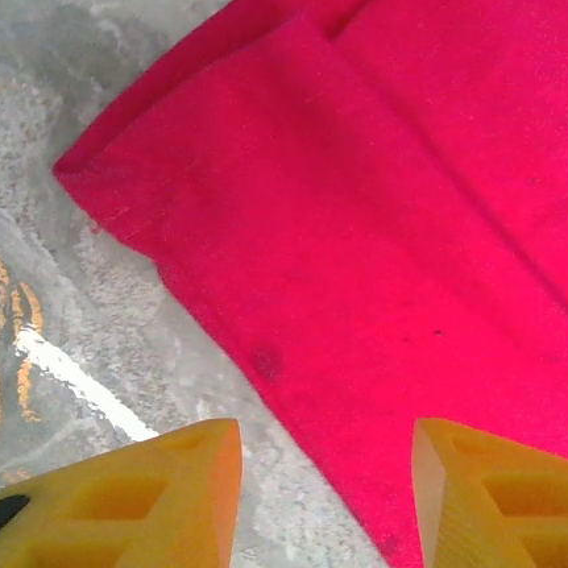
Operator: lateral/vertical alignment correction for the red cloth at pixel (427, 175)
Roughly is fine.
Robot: right 32 millimeters, up 23 millimeters
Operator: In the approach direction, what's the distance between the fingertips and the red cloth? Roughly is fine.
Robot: 89 millimeters
